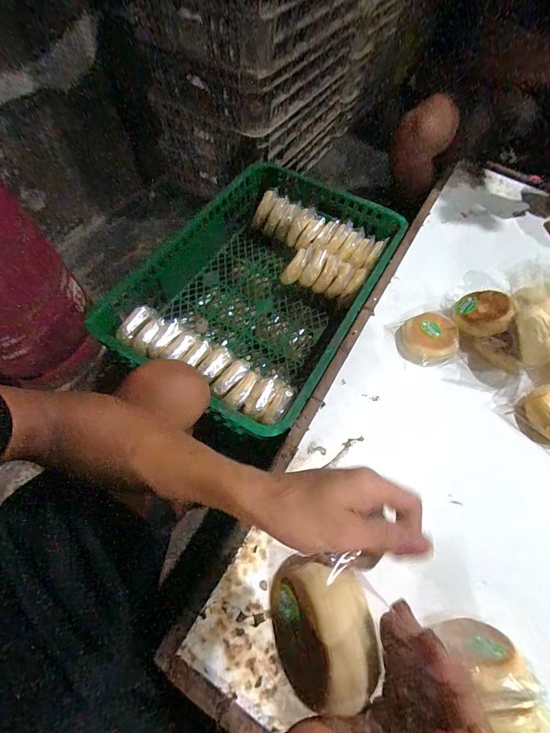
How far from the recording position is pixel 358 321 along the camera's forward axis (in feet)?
1.931

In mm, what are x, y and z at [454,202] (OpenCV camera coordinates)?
(431, -393, 781)

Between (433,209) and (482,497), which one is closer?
(482,497)

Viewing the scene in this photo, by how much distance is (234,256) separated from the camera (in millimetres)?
853

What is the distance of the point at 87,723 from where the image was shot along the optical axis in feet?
1.038

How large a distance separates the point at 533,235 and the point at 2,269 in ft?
3.628

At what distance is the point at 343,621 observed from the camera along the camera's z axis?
0.199m

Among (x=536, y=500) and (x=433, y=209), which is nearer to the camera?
(x=536, y=500)

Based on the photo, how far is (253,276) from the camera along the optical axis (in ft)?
2.779

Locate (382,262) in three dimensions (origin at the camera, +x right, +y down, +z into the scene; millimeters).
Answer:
(232, -225, 701)

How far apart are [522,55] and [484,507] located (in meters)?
0.854

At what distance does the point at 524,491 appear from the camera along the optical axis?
0.480 m

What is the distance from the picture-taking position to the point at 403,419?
1.714ft

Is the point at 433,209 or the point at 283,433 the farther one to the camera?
the point at 433,209

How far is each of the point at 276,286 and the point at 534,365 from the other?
0.546 metres

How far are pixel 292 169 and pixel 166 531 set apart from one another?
81.1cm

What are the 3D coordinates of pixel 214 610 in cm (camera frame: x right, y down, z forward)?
(-7.5, 30.0, 40.0)

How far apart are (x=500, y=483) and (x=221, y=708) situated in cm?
46.0

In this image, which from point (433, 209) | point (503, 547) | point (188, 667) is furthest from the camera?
point (433, 209)

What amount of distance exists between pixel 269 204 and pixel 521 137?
1.959 ft

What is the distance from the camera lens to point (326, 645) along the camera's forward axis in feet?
0.637

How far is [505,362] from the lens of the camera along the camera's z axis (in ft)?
1.828

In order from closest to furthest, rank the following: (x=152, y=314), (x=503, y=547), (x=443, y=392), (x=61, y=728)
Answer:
(x=61, y=728) → (x=503, y=547) → (x=443, y=392) → (x=152, y=314)
